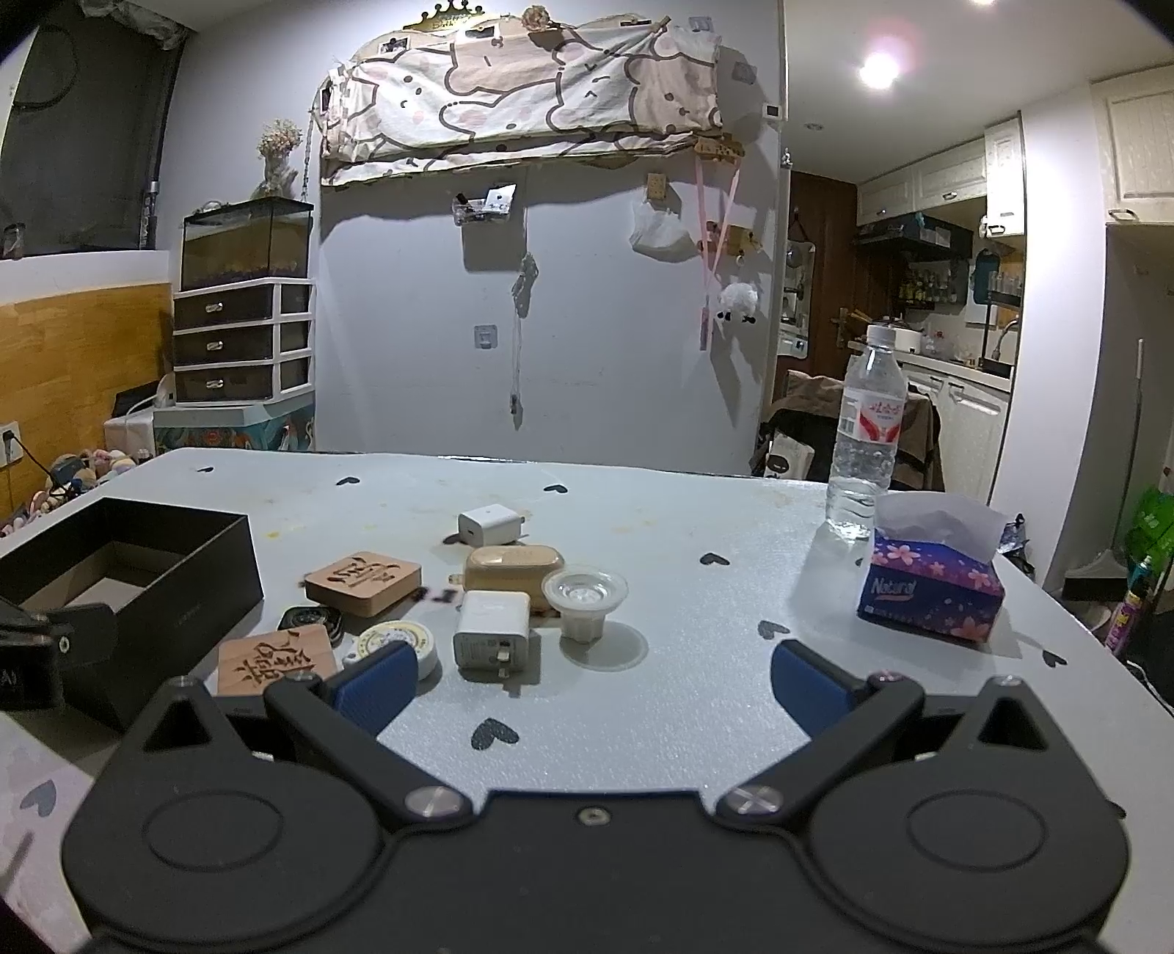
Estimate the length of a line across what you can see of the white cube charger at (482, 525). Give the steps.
True size ~ 6.0 cm
Edge pixels: (458, 528), (523, 521)
Size in the image = sqrt((523 - 458)**2 + (528 - 521)**2) = 65 px
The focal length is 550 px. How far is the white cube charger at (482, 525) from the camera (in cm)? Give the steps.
Distance = focal length * true size / size in the image = 550 * 6.0 / 65 = 50.8 cm
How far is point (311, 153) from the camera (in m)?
1.03
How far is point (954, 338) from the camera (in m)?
2.49
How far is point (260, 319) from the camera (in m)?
1.00
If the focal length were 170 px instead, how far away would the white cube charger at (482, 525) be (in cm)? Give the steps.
Distance = focal length * true size / size in the image = 170 * 6.0 / 65 = 15.7 cm
